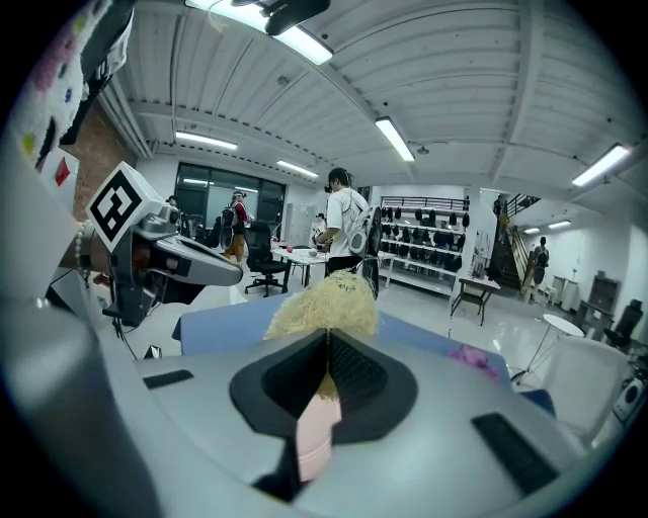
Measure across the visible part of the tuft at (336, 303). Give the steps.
Actual span ≈ 8.3 cm
Opposite edges: (281, 305), (374, 302)
Span in the image = √((374 - 281)² + (305 - 302)²) = 93 px
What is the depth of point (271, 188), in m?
4.651
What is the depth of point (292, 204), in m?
4.691
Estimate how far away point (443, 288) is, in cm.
266.6
